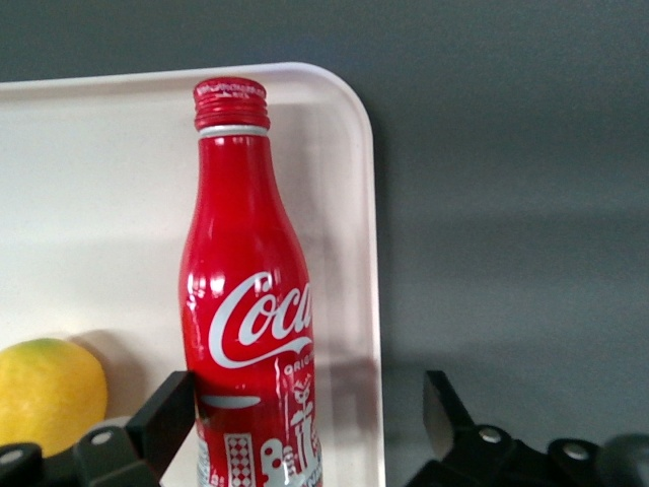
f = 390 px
Could you estimate how far point x=345, y=317 is from the camera, in cm?

18.5cm.

How far does the camera sit from point x=124, y=39, in cm?

17.9cm.

What's the distance from my viewpoint to point x=355, y=262, in cm?

18.2cm.

Range to point x=599, y=21, in cm?

16.8cm.

Point x=105, y=134 is how far from the camera, in cm?

18.4cm.

